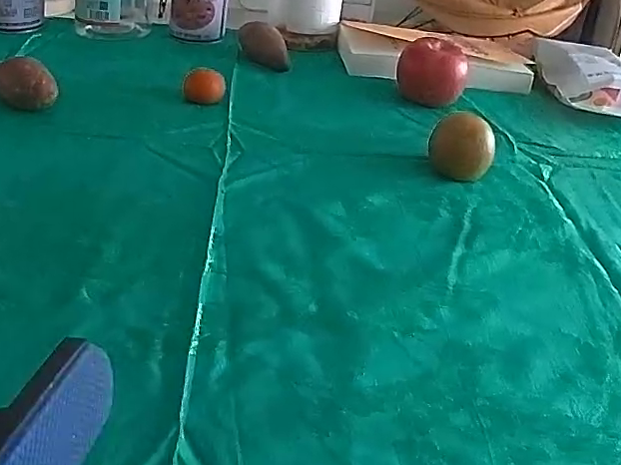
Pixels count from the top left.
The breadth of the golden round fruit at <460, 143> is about two inches.
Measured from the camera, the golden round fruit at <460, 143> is seventeen inches away.
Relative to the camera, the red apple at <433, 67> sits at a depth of twenty-one inches.
